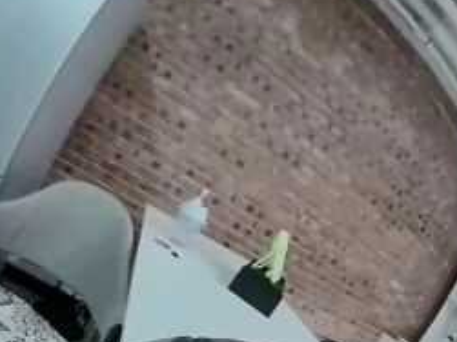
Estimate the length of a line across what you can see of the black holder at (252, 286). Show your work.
Actual size: about 13.6 cm
Edges: (239, 273), (280, 300)
Size in pixels = sqrt((280 - 239)^2 + (300 - 273)^2) = 49 px
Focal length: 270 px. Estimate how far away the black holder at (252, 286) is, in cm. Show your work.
Depth = focal length * actual size / size in pixels = 270 * 13.6 / 49 = 74.9 cm
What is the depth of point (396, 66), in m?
1.447
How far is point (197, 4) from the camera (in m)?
1.205
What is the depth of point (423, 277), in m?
1.868
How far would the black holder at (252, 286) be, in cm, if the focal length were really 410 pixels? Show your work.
Depth = focal length * actual size / size in pixels = 410 * 13.6 / 49 = 113.8 cm
